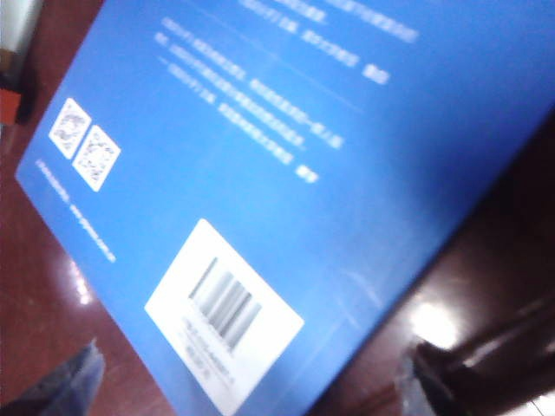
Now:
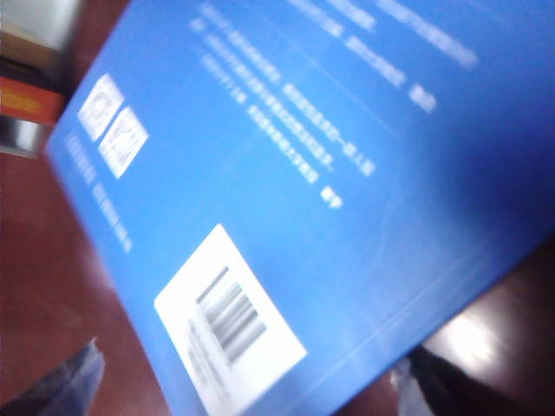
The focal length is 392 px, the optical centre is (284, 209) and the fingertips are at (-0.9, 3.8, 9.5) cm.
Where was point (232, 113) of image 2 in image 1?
[203, 113]
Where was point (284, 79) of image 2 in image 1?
[249, 75]
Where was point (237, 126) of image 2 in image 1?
[208, 124]
